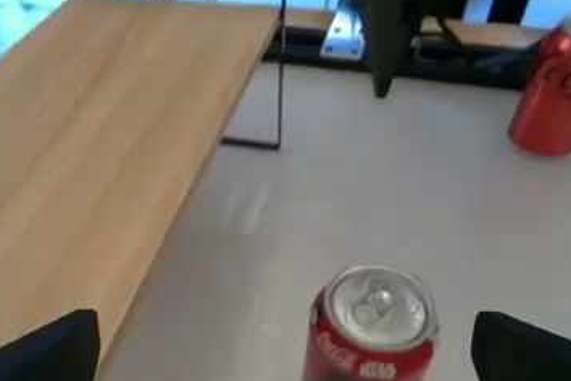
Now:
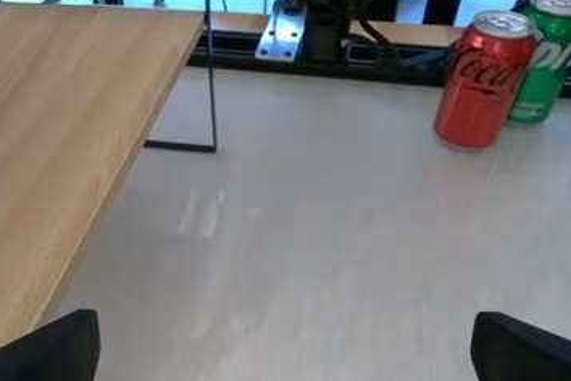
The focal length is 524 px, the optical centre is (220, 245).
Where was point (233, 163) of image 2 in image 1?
[295, 162]
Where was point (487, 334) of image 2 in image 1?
on the gripper
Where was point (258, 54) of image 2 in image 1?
[324, 50]
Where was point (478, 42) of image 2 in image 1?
[565, 46]
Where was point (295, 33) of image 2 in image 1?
[362, 30]
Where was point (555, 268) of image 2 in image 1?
out of view
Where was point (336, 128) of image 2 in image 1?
[403, 129]
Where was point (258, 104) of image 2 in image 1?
[323, 102]
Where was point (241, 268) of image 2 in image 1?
[304, 270]
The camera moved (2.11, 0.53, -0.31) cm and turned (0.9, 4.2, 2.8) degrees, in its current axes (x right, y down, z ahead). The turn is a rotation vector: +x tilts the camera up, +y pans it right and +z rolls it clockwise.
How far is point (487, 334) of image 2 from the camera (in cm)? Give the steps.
Same point in image 1: it moves with the camera, so can't triangulate
Depth ≈ 9.9 cm
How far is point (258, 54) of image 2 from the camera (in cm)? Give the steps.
Same point in image 1: (324, 50)
Lens distortion: small
Corrected for the turn = (324, 50) rotated by (-0.9, -4.2, -2.8) degrees = (275, 58)
Shift in x = 275 - 258 = 17 px
Pixels from centre = 275 - 220 = 55 px
Depth = (focal length × move right - pixels from centre × move ahead) / shift = (524 × 2.11 - 55 × (-0.31)) / 17 = (1105.64 - (-17.05)) / 17 = 1122.69 / 17 = 66.0 cm
